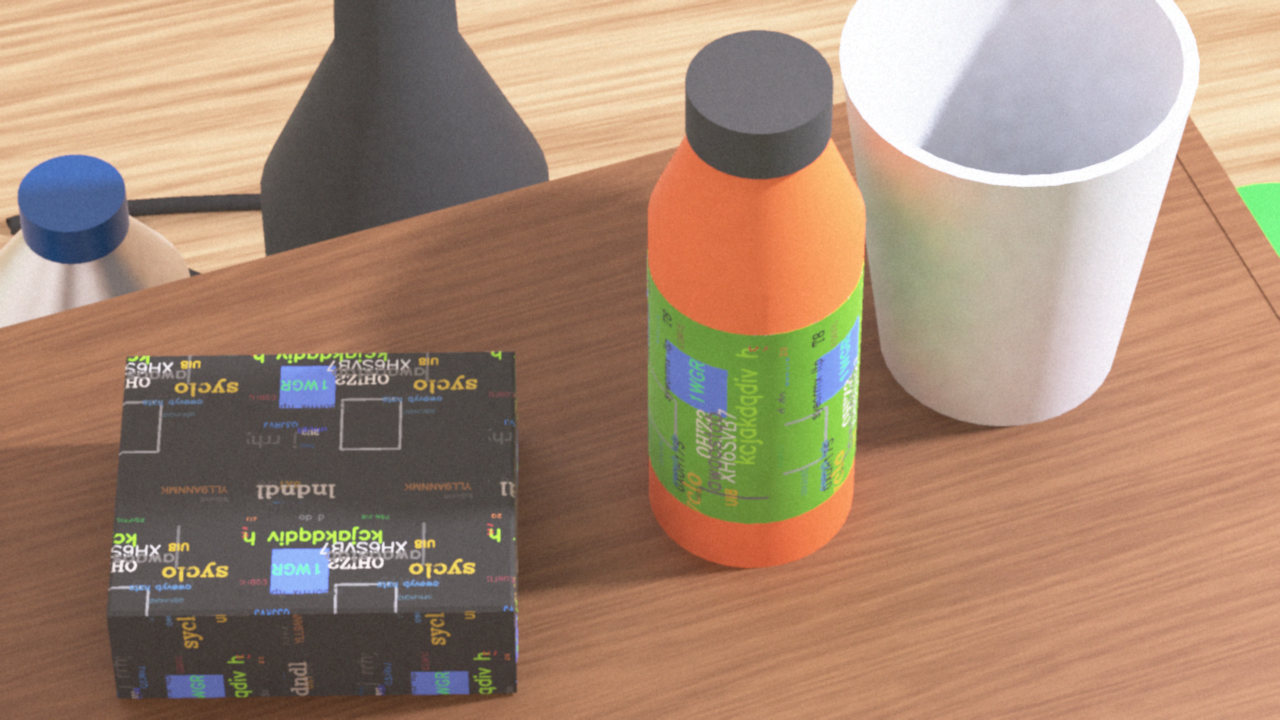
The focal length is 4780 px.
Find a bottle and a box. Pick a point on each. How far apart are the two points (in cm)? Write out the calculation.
Bottle: pixel (754, 309), depth ≈ 98.3 cm
Box: pixel (316, 526), depth ≈ 101.4 cm
Gap across the image ≈ 10.3 cm
Depth gap = 101.4 − 98.3 = 3.1 cm
Straight-line distance = √(gap across the image² + depth gap²) = √(10.3² + 3.1²) = 10.8 cm
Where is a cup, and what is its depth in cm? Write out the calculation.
Position in the image: (1002, 250)
Edges: (865, 213), (1157, 213)
Size in the image = 1157 − 865 = 292 px
Actual size ≈ 6.3 cm
Distance from the camera = focal length × actual size / size in the image = 4780 × 6.3 / 292 = 103.1 cm
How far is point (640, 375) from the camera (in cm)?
108.2
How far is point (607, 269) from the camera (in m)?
1.104
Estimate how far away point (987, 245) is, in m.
1.016
